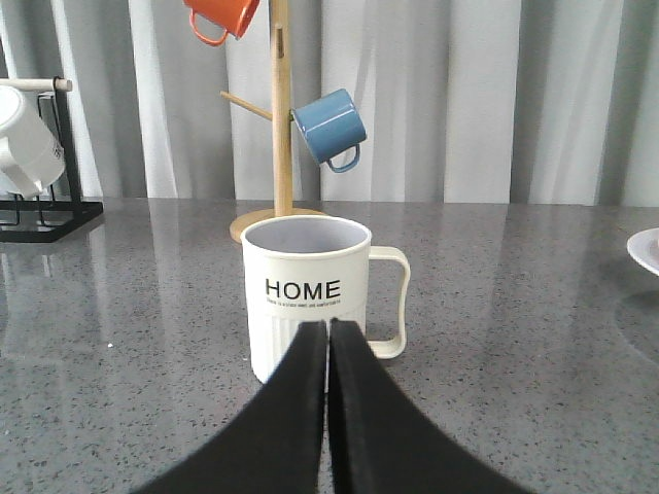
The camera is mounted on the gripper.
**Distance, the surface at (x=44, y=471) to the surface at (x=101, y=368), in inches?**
3.6 inches

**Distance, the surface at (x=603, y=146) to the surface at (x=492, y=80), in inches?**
7.6 inches

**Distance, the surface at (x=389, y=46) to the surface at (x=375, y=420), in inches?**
26.6 inches

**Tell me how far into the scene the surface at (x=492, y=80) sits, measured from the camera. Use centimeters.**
69.1 centimeters

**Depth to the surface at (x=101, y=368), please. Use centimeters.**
35.1 centimeters

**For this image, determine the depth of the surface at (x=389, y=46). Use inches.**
27.0 inches

